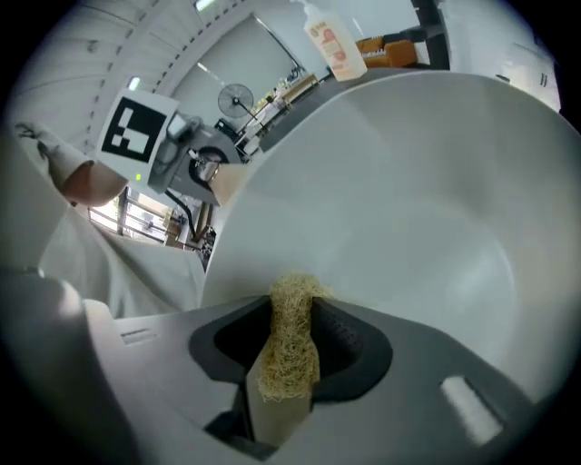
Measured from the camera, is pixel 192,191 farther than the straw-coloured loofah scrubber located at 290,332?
Yes
